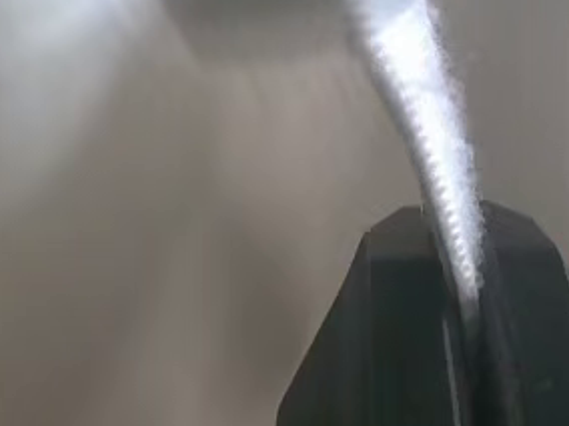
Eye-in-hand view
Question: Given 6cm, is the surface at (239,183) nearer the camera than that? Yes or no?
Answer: no

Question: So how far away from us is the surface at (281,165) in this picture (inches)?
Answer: 5.1in

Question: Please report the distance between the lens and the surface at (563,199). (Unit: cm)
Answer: 20.0cm

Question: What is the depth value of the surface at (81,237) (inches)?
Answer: 4.2in

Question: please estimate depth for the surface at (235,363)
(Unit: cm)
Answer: 11.4cm

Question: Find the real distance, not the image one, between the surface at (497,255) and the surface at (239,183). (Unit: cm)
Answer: 5.9cm

